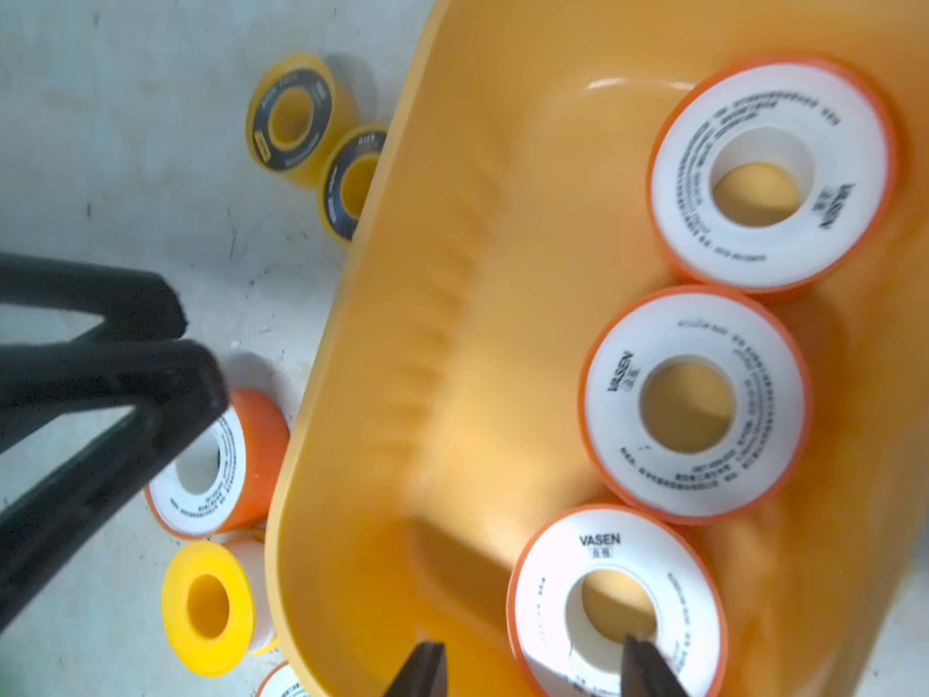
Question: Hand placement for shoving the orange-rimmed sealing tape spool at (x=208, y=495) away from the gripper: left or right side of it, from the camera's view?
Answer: right

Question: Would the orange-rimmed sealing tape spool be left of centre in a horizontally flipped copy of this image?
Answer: no

